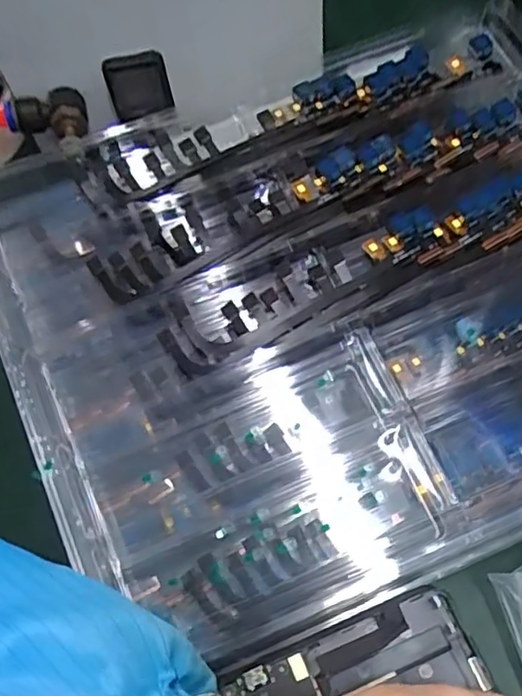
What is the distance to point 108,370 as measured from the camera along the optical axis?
0.879 ft

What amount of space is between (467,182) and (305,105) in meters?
0.080

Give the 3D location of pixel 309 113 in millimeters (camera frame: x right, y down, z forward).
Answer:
(23, -97, 294)

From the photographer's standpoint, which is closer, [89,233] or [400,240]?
[400,240]

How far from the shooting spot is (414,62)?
301mm

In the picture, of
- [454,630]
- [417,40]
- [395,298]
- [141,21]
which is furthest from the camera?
[141,21]

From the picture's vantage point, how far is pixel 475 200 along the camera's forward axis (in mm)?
264

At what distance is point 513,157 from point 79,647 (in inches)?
9.83

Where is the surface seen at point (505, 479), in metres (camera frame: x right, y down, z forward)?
(0.093, 0.051, 0.222)

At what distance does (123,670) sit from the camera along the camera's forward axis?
0.534 ft

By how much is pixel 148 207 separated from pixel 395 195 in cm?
10.3

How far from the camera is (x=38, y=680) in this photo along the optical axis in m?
0.153

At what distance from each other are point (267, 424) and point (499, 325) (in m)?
0.102

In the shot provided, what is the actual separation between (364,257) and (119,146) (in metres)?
0.120

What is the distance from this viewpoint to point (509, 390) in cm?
23.5

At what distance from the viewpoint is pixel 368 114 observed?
28.9 cm

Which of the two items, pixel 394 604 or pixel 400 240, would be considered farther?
pixel 400 240

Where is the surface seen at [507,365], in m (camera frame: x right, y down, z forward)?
(0.098, 0.009, 0.241)

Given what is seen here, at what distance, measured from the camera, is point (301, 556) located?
8.61 inches

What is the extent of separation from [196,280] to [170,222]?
3.0 centimetres

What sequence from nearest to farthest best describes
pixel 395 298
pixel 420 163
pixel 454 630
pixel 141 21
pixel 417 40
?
1. pixel 454 630
2. pixel 395 298
3. pixel 420 163
4. pixel 417 40
5. pixel 141 21

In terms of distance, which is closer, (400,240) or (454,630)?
(454,630)

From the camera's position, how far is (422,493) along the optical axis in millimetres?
217
